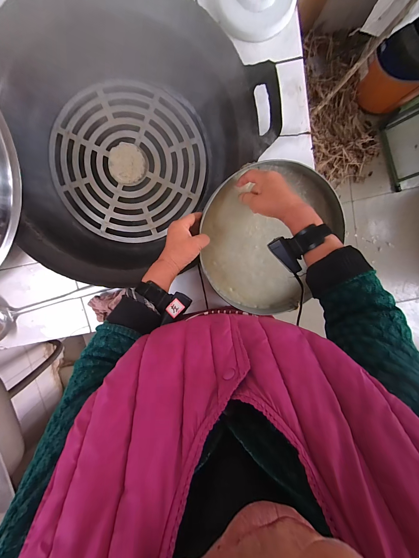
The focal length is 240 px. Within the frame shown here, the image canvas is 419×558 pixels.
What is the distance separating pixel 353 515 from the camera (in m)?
0.143

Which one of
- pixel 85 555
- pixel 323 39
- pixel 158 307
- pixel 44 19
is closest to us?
pixel 85 555

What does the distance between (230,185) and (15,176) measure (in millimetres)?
439

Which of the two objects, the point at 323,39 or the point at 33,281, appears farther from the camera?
the point at 323,39

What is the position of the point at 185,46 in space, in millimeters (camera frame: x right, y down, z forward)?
(-53, -503, 516)

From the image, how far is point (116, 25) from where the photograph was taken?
51.2 centimetres

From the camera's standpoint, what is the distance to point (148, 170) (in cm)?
62.1

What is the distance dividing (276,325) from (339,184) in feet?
4.089

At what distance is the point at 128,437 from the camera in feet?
0.601

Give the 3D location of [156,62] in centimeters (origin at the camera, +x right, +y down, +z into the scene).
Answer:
(-12.4, -51.0, 56.0)

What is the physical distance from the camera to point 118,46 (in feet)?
1.775

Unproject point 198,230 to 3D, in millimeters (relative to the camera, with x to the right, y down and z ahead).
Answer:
(-21, -96, 471)

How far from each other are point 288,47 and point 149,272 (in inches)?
21.49

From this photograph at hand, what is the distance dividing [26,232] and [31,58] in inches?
14.40

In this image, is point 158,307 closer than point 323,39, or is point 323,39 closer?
point 158,307

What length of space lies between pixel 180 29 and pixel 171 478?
2.421 ft

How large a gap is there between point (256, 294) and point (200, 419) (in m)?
0.404

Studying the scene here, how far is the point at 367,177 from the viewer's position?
48.63 inches

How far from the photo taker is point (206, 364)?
0.751ft

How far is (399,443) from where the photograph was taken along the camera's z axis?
0.528ft

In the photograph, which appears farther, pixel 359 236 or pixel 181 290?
pixel 359 236

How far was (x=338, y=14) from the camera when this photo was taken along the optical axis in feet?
3.339

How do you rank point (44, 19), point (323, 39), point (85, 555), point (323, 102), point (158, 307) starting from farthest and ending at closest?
point (323, 39)
point (323, 102)
point (44, 19)
point (158, 307)
point (85, 555)
